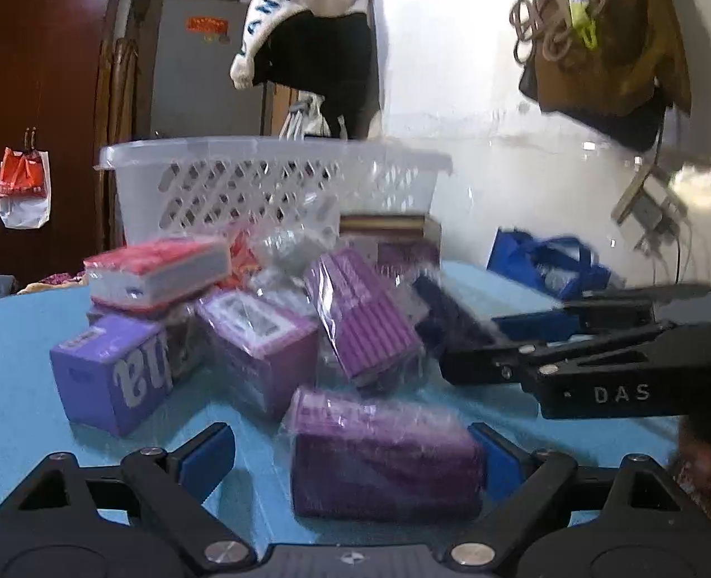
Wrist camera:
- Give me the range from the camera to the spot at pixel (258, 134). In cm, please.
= 267.4
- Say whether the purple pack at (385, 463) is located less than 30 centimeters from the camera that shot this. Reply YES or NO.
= YES
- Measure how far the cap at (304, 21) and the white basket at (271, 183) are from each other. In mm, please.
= 1264
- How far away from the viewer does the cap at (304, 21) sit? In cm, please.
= 121.3
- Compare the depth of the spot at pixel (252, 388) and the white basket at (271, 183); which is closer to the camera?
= spot at pixel (252, 388)
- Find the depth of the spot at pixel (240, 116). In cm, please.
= 256.3
